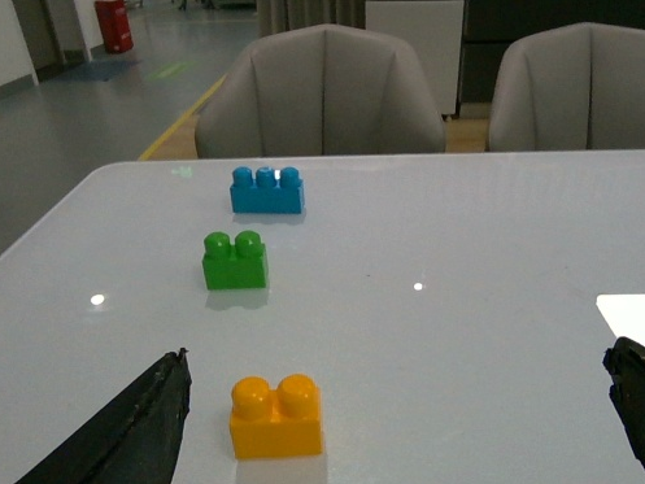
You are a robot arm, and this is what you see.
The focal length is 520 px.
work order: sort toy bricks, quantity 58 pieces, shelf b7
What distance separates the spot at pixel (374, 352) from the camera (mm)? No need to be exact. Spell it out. four hundred seventy millimetres
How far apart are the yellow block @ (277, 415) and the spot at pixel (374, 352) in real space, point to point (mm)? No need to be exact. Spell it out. one hundred thirty-seven millimetres
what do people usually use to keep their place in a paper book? a bookmark
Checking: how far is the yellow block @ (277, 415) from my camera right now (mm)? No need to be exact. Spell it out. three hundred fifty-nine millimetres
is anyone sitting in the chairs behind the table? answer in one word no
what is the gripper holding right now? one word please nothing
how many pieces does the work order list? the work order lists 58 pieces.
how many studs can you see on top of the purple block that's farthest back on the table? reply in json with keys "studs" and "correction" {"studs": 3, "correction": "the farthest block is blue, not purple"}
